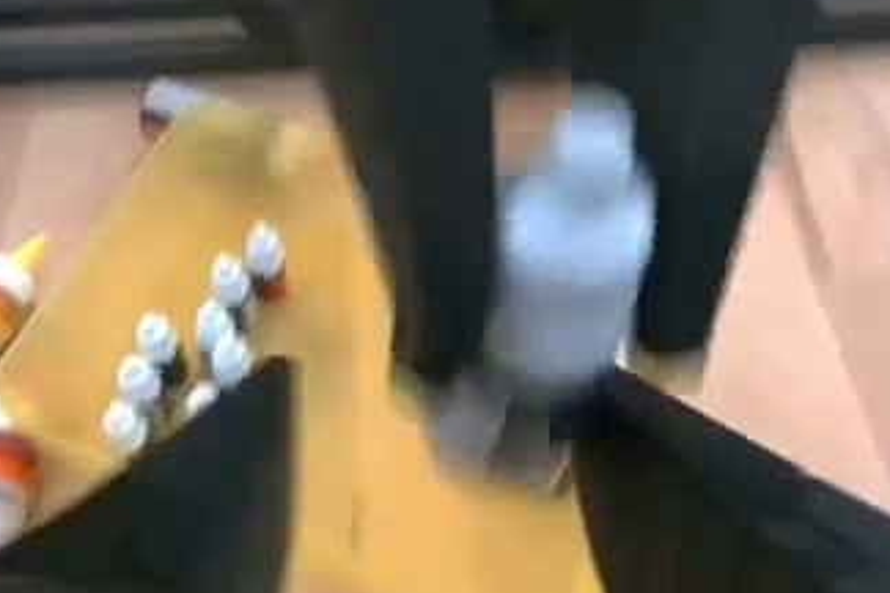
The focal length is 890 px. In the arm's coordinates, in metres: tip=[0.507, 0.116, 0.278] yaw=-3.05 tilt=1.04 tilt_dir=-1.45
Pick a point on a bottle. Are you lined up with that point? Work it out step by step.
Bottle: pixel (567, 275)
Going straight down, the gripper lands at: (435, 420)
Offset right in the picture ≈ 0.012 m
Offset up in the picture ≈ -0.001 m
Picture right, in the arm's axes = (cos(yaw), sin(yaw)) = (cos(-3.05), sin(-3.05)) = (-0.996, -0.091)
Picture up, in the arm's axes = (-sin(yaw), cos(yaw)) = (0.091, -0.996)
Move = offset right · picture right + offset up · picture up = 0.012 · (-0.996, -0.091) + (-0.001) · (0.091, -0.996) = (-0.012, 0.000) m
Goal = tip + move = (0.507, 0.116) + (-0.012, 0.000) = (0.495, 0.116) m
Length of the move = √((-0.012)² + 0.000²) = 0.012 m
Lined up (within 0.02 m)? 0.012 < 0.02, so yes
